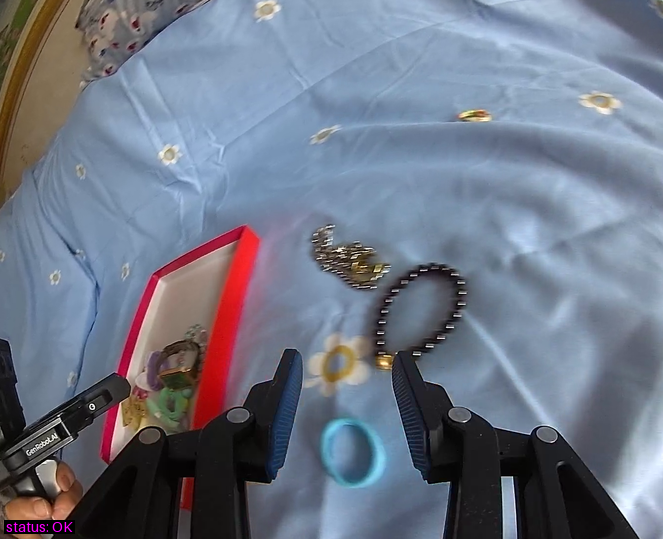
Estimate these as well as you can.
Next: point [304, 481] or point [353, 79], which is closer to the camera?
Should be point [304, 481].

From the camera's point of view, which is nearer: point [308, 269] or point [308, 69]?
Point [308, 269] is nearer.

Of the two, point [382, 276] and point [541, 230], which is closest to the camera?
That would be point [541, 230].

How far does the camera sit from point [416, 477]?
116 millimetres or so.

